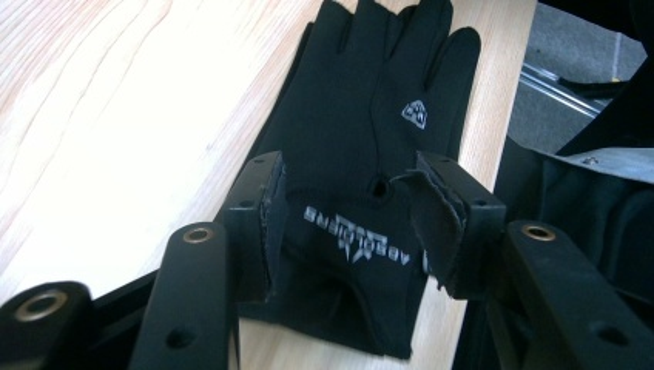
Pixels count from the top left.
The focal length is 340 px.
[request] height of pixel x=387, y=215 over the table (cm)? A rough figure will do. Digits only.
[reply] 2
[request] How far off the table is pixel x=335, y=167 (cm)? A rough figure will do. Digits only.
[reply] 2
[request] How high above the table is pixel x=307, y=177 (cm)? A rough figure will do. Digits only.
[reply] 2
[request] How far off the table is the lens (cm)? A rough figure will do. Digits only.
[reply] 17
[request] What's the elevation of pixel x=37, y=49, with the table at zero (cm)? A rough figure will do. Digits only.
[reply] 0
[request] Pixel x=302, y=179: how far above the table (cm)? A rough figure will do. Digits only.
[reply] 2
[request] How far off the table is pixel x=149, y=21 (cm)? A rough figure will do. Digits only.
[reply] 0
